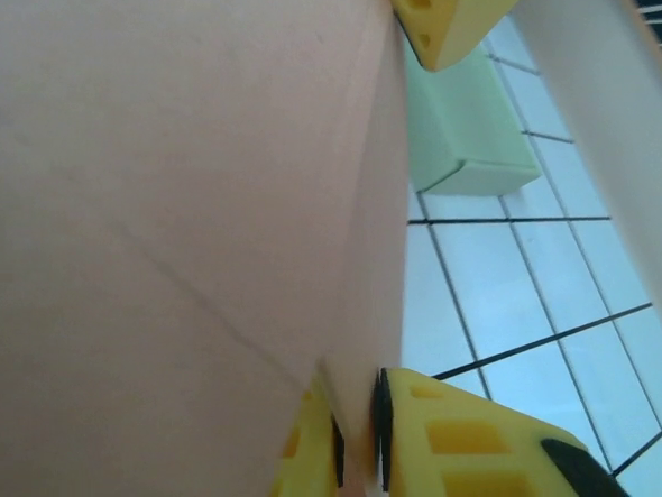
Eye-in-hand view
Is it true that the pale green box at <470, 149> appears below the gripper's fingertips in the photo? No.
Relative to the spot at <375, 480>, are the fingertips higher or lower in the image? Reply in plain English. The fingertips are higher in the image.
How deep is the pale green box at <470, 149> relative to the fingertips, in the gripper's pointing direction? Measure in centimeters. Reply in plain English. Counting only the direction the gripper points, the pale green box at <470, 149> is ahead of the jaw tips by 23.0 centimeters.
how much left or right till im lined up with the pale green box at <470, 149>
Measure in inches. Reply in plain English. Taken left-right from the claw, the pale green box at <470, 149> is located 3.0 inches to the right.
